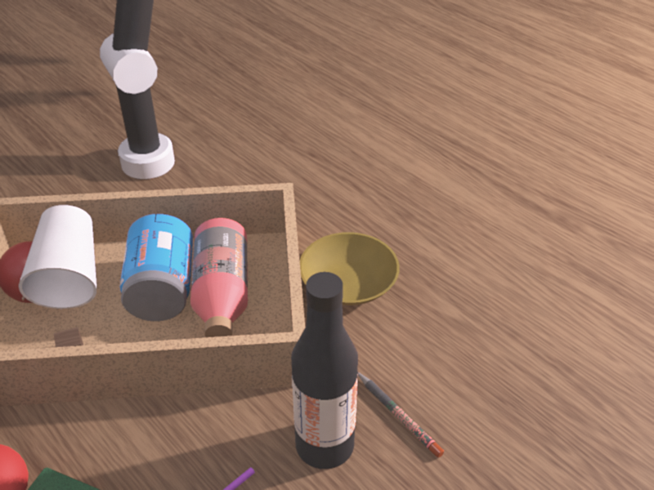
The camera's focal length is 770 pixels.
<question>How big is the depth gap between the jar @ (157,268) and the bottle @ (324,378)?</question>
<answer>roughly 7.6 inches</answer>
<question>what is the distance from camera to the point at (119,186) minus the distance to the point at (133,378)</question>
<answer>roughly 11.3 inches</answer>
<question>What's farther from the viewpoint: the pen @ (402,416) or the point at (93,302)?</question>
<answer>the point at (93,302)</answer>
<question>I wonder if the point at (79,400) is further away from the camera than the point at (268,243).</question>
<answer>no</answer>
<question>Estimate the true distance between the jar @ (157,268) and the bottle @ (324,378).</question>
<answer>roughly 11.2 inches</answer>
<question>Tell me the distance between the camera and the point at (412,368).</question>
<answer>roughly 33.4 inches</answer>
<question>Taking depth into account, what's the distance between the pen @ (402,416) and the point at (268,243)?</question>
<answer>roughly 12.2 inches</answer>
